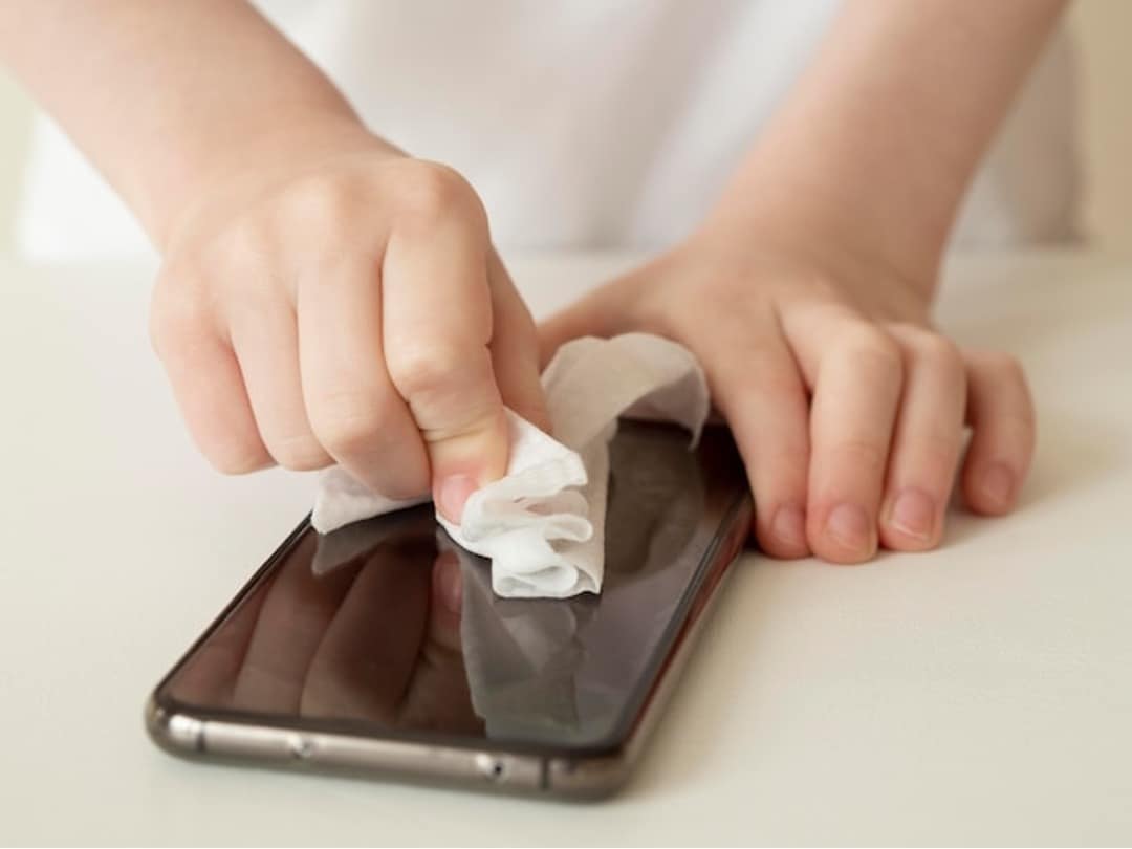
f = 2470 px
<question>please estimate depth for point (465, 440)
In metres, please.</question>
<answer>0.384 m</answer>
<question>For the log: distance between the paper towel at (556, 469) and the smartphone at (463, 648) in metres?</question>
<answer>0.037 m</answer>
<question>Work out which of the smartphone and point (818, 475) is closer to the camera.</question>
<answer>the smartphone</answer>
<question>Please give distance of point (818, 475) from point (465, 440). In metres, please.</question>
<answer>0.063 m</answer>
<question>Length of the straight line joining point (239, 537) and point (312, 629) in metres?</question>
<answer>0.051 m</answer>
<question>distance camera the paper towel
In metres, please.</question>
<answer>0.376 m</answer>
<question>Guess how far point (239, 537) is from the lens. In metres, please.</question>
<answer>0.405 m</answer>
